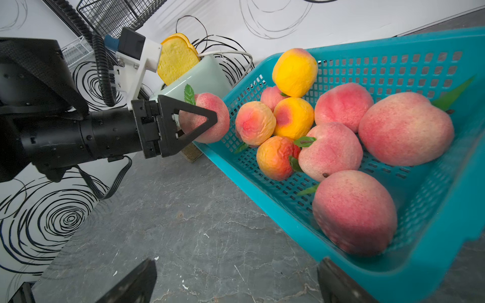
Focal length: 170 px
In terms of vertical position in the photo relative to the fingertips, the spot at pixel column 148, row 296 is further down.
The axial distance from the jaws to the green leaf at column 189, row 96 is 0.199 m.
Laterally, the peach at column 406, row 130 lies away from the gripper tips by 0.175 m right.
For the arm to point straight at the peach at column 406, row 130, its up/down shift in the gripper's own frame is 0.027 m up.
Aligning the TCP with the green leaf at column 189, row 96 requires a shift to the left.
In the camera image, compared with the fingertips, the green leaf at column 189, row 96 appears higher.
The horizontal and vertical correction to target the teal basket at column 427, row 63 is 0.221 m right and 0.084 m up.
